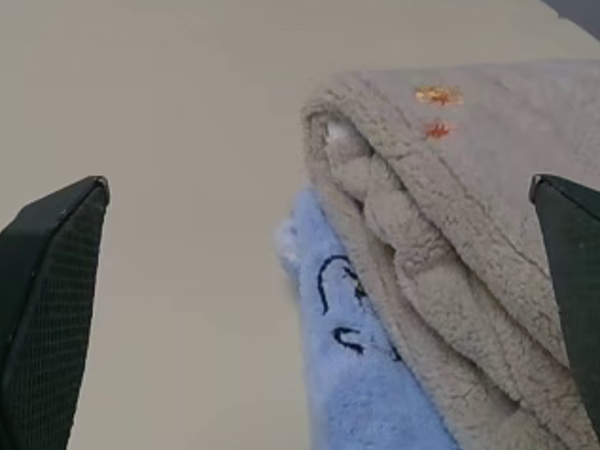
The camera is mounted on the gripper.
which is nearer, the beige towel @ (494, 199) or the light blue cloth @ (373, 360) the beige towel
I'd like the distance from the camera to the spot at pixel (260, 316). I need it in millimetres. 285 millimetres
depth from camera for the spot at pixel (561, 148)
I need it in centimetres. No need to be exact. 20 centimetres
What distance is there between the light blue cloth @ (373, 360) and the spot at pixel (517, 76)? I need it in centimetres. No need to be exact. 10 centimetres
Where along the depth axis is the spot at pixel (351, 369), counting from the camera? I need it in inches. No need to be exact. 8 inches
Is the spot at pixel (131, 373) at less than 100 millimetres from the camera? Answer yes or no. no
